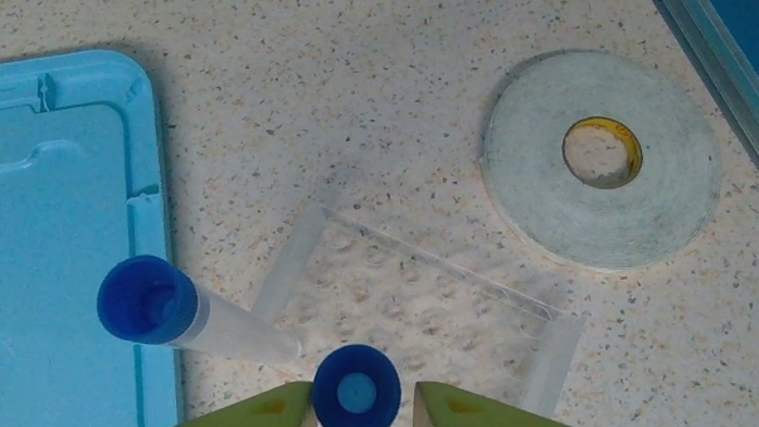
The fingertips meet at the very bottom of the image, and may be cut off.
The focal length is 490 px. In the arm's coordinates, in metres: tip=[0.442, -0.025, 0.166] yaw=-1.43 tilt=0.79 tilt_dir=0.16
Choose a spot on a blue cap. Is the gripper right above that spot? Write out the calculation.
Blue cap: pixel (358, 386)
Where the gripper would land: (365, 407)
Gap right in the picture ≈ -0.001 m
Gap up in the picture ≈ 0.003 m
Picture right, in the arm's axes = (cos(yaw), sin(yaw)) = (cos(-1.43), sin(-1.43)) = (0.140, -0.990)
Picture up, in the arm's axes = (-sin(yaw), cos(yaw)) = (0.990, 0.140)
Move = gap right × picture right + gap up × picture up = -0.001 × (0.140, -0.990) + 0.003 × (0.990, 0.140) = (0.003, 0.001) m
New position = tip + move = (0.442, -0.025) + (0.003, 0.001) = (0.445, -0.024) m
Distance to move = √(0.003² + 0.001²) = 0.003 m
Lined up (within 0.02 m)? 0.003 < 0.02, so yes
